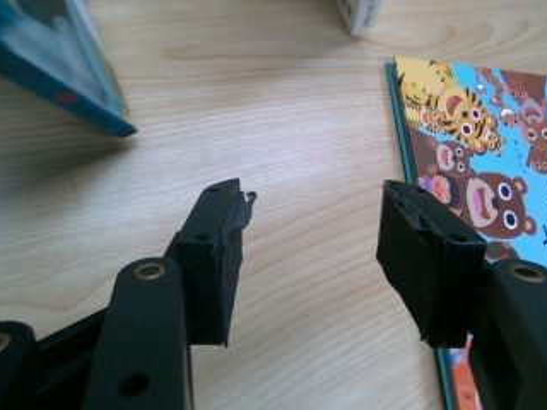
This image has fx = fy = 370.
### 0.38 metres — is the point at <363, 320> closer than that to the camera?
yes

### Which is at less depth: the point at <347, 52> or the point at <53, 241>?
the point at <53, 241>

### What distance separates the point at <11, 204> from the camera?
about 0.15 metres

### What is the distance between the camera and the point at <488, 89>?
about 0.25 metres

